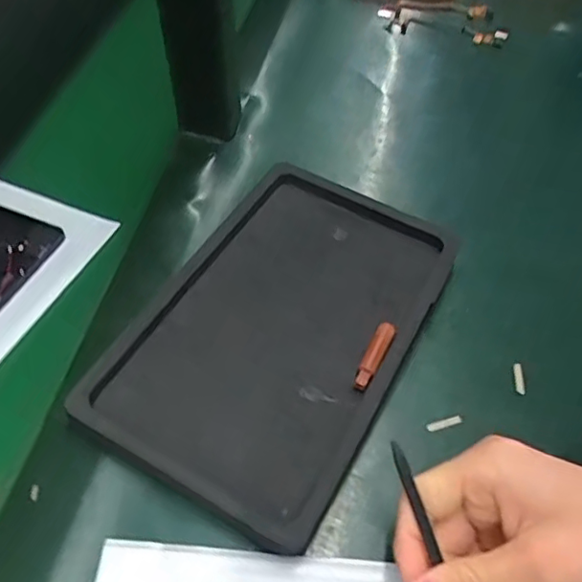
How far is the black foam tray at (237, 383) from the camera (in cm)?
37.9
